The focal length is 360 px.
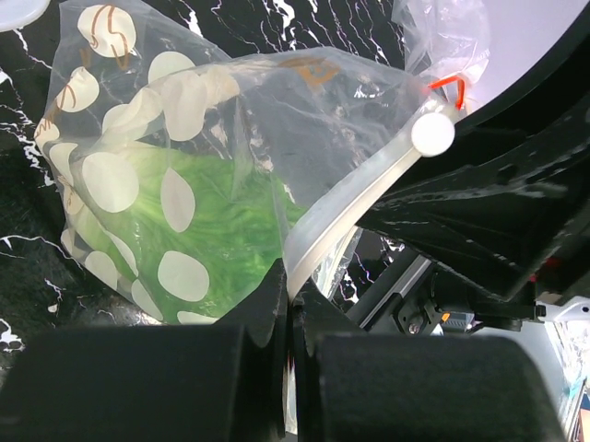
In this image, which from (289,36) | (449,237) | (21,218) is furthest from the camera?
(289,36)

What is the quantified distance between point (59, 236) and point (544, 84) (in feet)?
1.04

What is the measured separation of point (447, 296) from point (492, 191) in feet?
1.35

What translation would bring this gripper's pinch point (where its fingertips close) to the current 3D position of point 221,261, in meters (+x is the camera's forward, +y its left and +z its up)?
(0.042, 0.038, 0.000)

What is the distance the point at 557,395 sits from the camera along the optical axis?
737mm

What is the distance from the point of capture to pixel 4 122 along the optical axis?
0.862 feet

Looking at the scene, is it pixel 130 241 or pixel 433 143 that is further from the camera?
pixel 130 241

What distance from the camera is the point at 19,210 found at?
26.3 cm

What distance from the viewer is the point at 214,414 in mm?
30

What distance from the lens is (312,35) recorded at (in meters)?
0.45

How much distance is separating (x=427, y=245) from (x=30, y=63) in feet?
1.04

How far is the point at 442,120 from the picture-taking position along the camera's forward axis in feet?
0.43

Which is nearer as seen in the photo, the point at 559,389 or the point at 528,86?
the point at 528,86

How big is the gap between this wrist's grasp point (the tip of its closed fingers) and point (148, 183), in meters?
0.11

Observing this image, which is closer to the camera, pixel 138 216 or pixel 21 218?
pixel 138 216

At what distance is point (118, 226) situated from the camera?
217 millimetres

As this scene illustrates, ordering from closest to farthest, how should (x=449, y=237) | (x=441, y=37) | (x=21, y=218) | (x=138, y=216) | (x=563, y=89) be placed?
(x=563, y=89)
(x=449, y=237)
(x=138, y=216)
(x=21, y=218)
(x=441, y=37)

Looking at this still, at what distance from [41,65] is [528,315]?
0.53 m

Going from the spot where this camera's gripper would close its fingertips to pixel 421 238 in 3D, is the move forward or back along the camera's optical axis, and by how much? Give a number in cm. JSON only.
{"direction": "forward", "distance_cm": 2.4}

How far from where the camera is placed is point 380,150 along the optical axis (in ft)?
0.46

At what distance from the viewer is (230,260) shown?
189mm

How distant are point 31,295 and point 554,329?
0.92 metres

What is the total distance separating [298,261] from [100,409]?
83 mm

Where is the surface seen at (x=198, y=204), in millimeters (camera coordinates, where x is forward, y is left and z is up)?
(196, 53, 11)

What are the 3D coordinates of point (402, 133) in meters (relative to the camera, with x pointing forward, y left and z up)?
(0.140, -0.041, 0.035)

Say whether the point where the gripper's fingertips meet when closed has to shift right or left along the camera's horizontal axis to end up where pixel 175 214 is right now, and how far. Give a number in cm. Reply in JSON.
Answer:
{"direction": "left", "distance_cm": 6.6}

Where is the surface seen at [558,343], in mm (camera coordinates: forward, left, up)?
(763, -562, -257)
